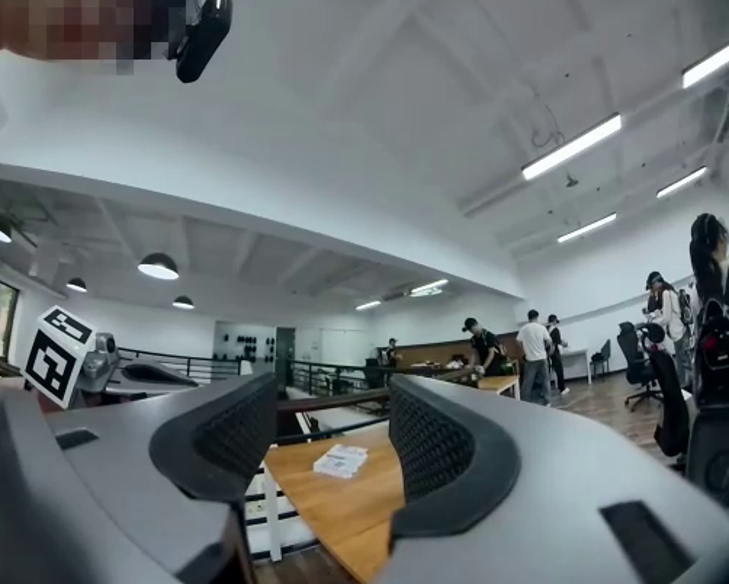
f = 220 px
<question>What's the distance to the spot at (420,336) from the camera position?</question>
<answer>approx. 283.7 in</answer>
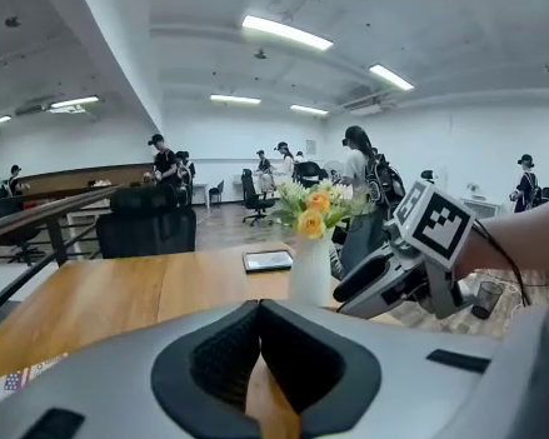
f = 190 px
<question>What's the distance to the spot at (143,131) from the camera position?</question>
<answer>approx. 165.4 in</answer>
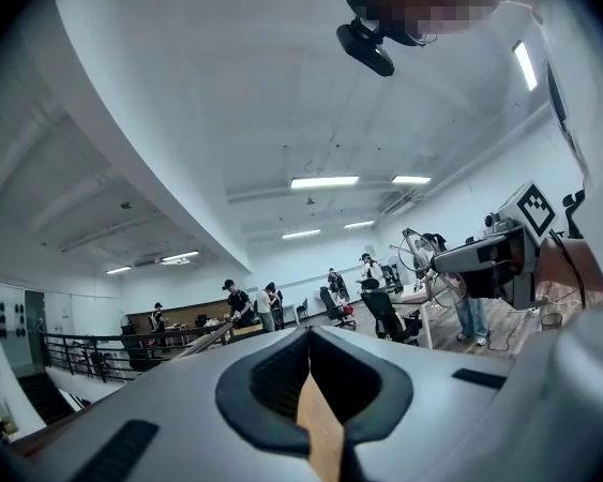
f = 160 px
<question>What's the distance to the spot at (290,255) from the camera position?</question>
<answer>approx. 233.6 in</answer>
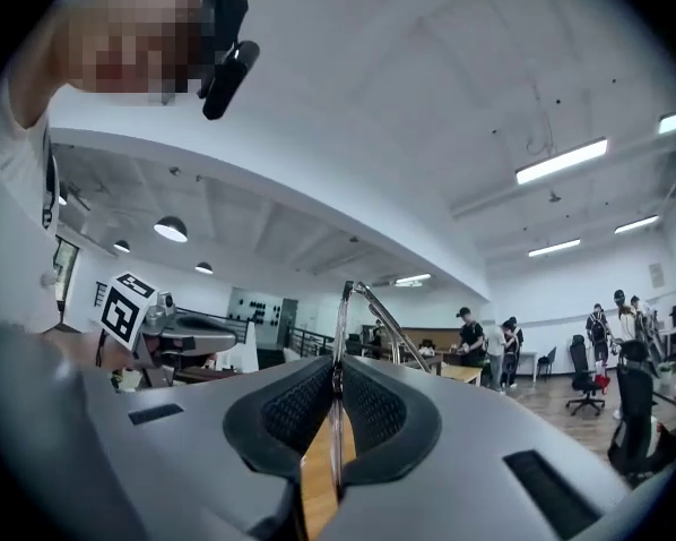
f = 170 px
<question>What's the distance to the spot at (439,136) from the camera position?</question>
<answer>approx. 69.1 in</answer>
